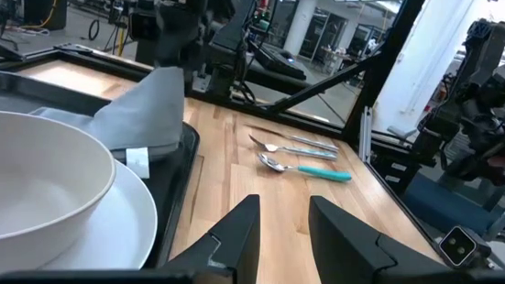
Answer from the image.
Is the gripper currently to the right of the bowl at 38,167, so that it must move left? (yes/no)
Yes
